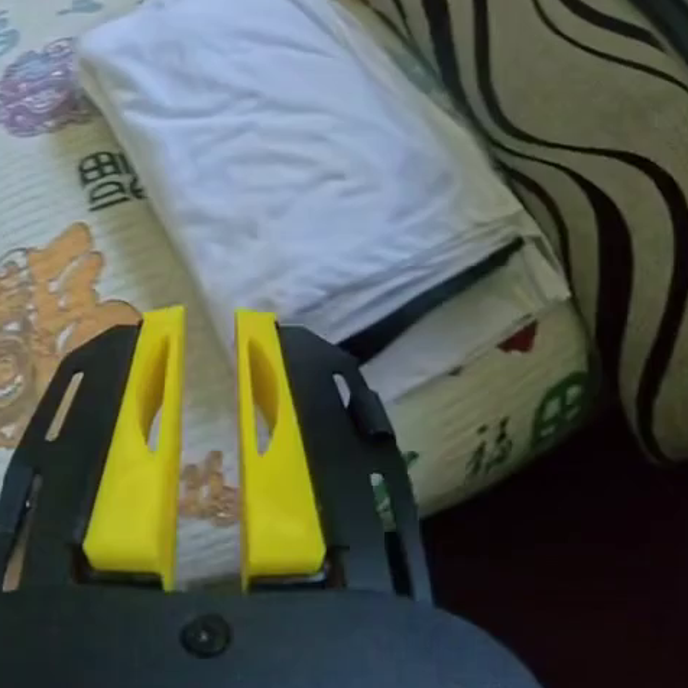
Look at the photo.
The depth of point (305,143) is 238mm.
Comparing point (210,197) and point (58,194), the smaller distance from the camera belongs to point (210,197).
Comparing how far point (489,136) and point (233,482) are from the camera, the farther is point (489,136).
